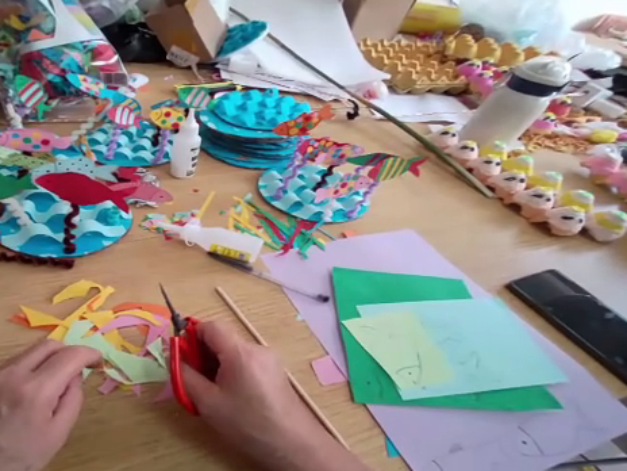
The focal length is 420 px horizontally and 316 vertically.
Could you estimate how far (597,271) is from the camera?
0.588 m

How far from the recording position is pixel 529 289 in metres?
0.522

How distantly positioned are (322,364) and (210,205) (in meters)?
0.262

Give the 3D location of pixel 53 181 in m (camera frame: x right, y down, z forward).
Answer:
(-0.220, -0.061, 0.322)

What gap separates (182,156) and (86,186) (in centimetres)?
18.2

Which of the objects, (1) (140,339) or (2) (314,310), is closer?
(1) (140,339)

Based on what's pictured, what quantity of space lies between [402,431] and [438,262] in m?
0.236

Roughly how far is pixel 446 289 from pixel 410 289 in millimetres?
40

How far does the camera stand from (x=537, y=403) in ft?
1.312

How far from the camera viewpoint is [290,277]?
1.419 feet

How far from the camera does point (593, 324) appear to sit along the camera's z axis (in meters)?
0.503

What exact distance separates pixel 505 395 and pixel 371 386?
11.3 cm

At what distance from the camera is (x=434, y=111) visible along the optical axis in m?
0.868

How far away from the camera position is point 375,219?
556 millimetres

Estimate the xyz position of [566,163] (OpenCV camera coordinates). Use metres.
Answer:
(0.406, -0.160, 0.814)

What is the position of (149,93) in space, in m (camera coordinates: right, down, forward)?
(-0.280, -0.324, 0.680)

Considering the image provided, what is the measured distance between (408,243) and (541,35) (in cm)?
108.9

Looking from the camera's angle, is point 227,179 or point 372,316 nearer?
point 372,316

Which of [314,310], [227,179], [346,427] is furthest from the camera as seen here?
[227,179]

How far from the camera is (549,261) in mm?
578

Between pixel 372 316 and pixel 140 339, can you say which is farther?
pixel 372 316

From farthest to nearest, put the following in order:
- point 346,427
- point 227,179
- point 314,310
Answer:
point 227,179 → point 314,310 → point 346,427

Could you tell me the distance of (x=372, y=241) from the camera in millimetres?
515
